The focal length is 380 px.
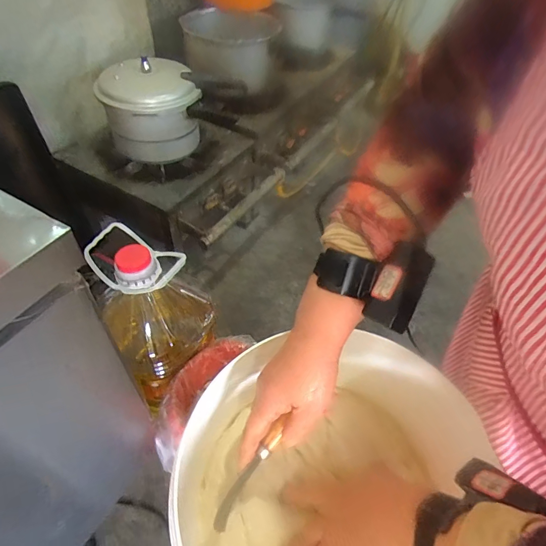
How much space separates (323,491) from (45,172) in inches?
45.11

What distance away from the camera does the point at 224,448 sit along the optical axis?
45.4 centimetres

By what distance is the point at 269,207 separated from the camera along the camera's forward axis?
1691 millimetres

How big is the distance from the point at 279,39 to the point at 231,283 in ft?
3.053

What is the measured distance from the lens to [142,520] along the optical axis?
88.7 centimetres

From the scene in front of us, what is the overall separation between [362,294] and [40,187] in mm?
1165

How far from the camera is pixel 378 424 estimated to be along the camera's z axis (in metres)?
0.496

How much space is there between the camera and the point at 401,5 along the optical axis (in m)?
2.193

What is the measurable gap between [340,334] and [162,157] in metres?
0.973

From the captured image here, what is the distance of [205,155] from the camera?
124.2 centimetres

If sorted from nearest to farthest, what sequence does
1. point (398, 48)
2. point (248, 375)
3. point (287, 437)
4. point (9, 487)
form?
1. point (287, 437)
2. point (248, 375)
3. point (9, 487)
4. point (398, 48)

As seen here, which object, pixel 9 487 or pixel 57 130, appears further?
pixel 57 130

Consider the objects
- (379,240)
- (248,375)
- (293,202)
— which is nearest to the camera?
(379,240)

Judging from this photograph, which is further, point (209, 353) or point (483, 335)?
point (209, 353)

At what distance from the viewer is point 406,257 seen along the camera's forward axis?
0.301 m

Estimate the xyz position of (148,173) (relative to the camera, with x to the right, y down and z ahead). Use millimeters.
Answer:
(-382, -305, 1175)

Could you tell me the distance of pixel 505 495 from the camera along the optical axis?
11.42 inches

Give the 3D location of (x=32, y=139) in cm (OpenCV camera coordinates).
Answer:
(-64.4, -35.8, 102.2)

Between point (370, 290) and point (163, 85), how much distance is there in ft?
3.525

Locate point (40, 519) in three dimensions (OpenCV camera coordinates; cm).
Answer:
(-43.1, 45.6, 70.9)

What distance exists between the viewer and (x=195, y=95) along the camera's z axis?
107.9 cm

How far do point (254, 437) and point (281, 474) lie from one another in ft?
0.400

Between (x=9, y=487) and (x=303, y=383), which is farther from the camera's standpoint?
(x=9, y=487)
